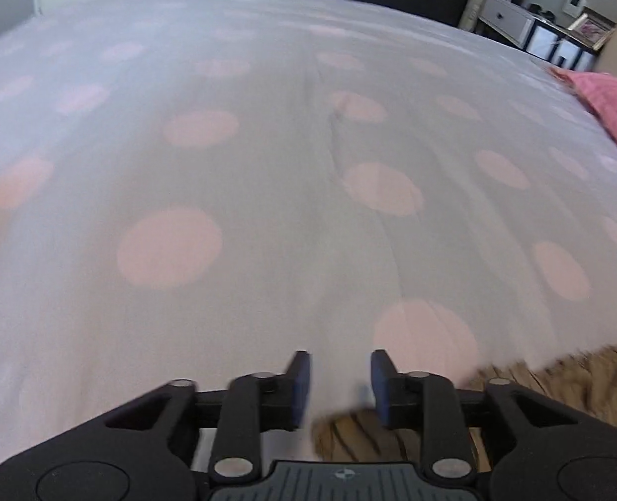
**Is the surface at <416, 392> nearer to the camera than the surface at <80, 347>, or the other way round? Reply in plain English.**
The surface at <416, 392> is in front.

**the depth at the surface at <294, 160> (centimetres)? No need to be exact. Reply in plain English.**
Roughly 31 centimeters from the viewpoint.

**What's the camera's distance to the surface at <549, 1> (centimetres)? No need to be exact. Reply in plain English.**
That's 125 centimeters.

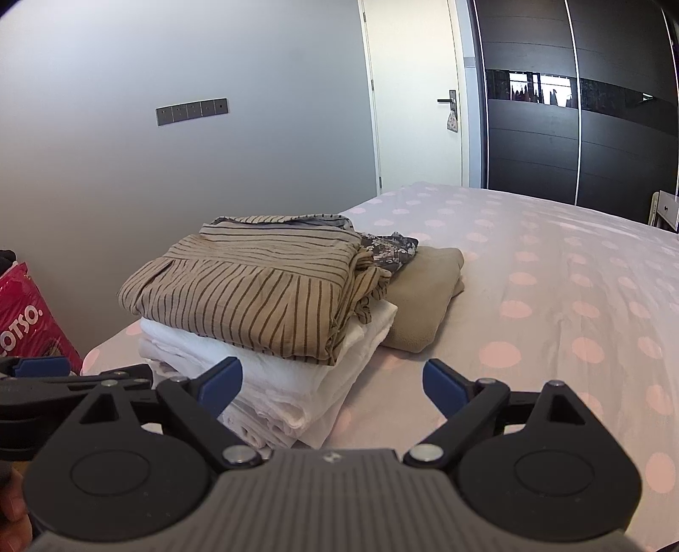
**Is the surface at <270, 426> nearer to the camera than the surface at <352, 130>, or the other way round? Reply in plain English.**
The surface at <270, 426> is in front.

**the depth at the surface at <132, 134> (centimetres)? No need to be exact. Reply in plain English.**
Roughly 112 centimeters from the viewpoint.

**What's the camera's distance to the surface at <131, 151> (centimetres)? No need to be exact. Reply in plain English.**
That's 115 centimeters.

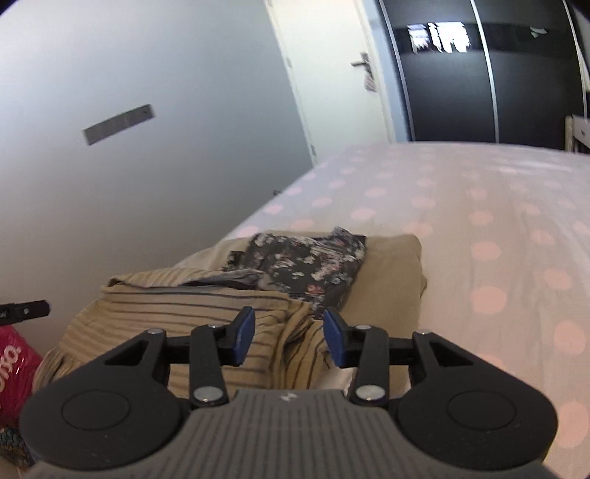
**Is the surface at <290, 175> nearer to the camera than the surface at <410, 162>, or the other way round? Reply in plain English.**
The surface at <410, 162> is in front.

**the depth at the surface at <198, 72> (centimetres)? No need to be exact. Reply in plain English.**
Roughly 145 centimeters from the viewpoint.

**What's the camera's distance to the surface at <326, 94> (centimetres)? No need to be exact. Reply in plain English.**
That's 216 centimeters.

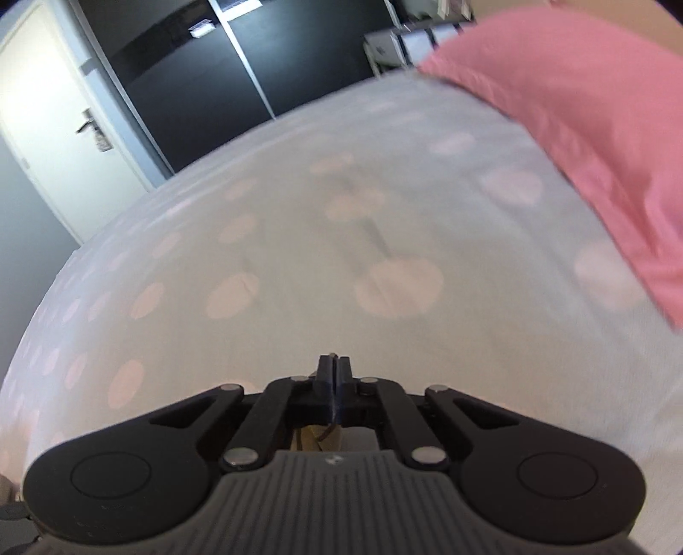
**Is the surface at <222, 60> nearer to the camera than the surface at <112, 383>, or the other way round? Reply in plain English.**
The surface at <112, 383> is in front.

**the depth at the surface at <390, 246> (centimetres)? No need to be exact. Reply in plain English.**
Roughly 29 centimeters from the viewpoint.

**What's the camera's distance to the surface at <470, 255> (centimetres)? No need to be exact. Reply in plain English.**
That's 25 centimeters.

